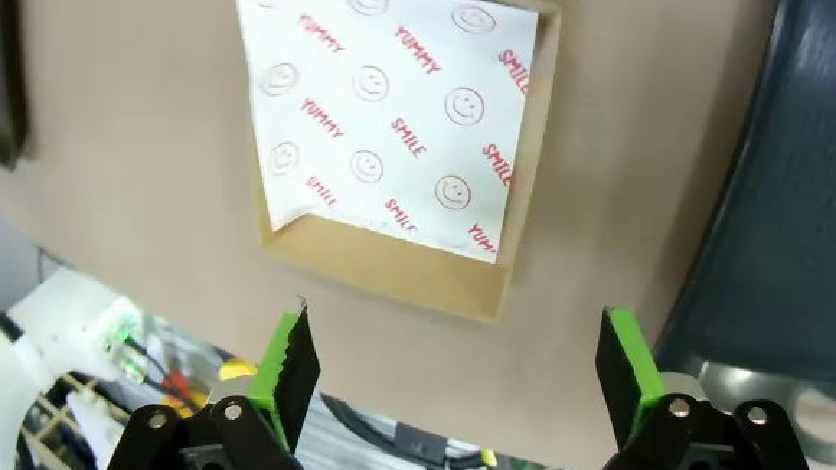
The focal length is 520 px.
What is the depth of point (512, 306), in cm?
26.8
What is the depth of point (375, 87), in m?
0.234
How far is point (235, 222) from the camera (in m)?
0.304
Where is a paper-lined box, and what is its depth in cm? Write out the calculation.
Pixel: (536, 108)
Edges: (250, 107), (538, 161)
Span in the image = √((538 − 250)² + (161 − 107)²) = 293 px
True span ≈ 13.3 cm
Depth = focal length × true span / span in the image = 520 × 13.3 / 293 = 23.6 cm
